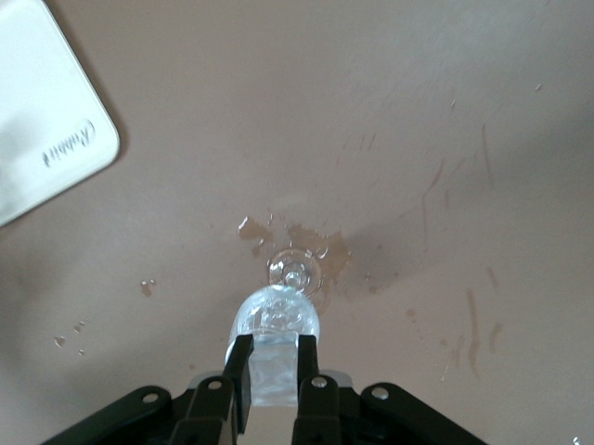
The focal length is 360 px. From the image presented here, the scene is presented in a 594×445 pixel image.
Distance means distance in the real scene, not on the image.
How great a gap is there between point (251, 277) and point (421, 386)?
0.271 metres

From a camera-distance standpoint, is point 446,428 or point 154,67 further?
point 154,67

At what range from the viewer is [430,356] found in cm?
46.8

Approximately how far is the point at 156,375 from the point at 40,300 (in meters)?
0.201

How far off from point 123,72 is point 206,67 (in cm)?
10.5

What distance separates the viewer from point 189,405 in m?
0.109

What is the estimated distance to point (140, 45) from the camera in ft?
1.393

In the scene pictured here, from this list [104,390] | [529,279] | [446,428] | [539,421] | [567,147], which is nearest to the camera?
[446,428]

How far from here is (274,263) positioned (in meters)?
0.465

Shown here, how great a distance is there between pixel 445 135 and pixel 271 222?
0.753 ft

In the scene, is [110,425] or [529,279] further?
[529,279]

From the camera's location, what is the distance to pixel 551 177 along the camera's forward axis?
1.330 feet

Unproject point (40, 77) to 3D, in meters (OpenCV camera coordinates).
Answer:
(-0.323, -0.183, 0.445)

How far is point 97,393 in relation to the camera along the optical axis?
544mm

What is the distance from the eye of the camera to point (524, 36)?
0.379 meters

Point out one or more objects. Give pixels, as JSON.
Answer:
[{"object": "glass", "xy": [277, 316]}, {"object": "clear ice cube", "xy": [276, 375]}]

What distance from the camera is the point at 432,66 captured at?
1.294 feet

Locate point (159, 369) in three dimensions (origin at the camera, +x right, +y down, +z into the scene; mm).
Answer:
(-205, 213, 521)
